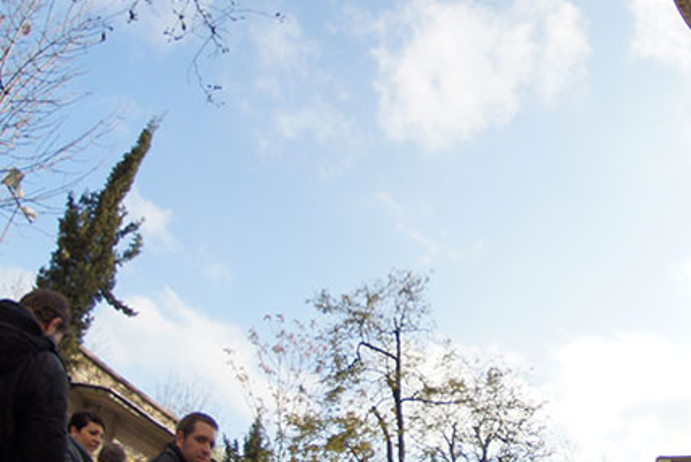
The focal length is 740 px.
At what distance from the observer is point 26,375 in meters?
2.50

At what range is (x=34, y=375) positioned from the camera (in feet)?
8.21

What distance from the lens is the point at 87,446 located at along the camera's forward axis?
16.3 ft

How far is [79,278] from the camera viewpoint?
1661 cm

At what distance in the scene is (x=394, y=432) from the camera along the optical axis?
20.7m

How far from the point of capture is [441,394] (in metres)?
21.6
